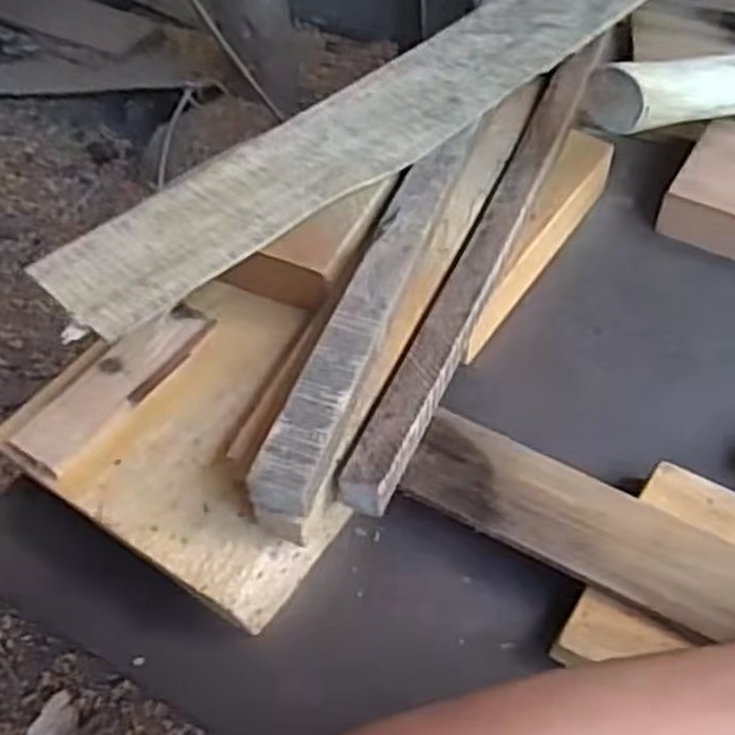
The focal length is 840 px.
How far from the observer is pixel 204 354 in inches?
17.31

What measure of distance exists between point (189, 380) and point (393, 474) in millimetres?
124

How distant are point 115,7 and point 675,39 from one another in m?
1.496

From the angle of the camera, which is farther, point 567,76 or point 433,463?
point 567,76

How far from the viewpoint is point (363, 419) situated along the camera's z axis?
0.387 metres

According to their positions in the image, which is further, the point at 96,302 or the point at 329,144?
the point at 329,144

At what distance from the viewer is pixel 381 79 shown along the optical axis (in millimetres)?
508

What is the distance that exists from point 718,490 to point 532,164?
0.685 ft

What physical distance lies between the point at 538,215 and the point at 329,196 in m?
0.139

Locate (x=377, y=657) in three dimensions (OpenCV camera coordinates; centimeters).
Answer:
(0.5, 13.5, 38.0)

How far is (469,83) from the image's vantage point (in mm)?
501

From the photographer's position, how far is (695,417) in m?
0.456

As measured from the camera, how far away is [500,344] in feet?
1.613

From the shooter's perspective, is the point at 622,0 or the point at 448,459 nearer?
the point at 448,459

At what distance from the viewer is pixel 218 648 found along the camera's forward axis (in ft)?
1.251

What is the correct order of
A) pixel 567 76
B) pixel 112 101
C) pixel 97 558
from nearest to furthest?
pixel 97 558 < pixel 567 76 < pixel 112 101

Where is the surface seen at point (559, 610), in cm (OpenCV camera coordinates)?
(8.8, 11.2, 37.4)

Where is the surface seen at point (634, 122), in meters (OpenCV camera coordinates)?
(0.133, -0.121, 0.423)

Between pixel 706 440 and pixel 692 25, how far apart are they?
387 millimetres

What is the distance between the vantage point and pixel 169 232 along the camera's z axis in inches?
16.55

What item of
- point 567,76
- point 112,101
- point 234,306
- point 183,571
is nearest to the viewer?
point 183,571

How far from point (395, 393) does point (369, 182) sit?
4.92 inches

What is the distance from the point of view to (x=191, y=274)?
397 millimetres
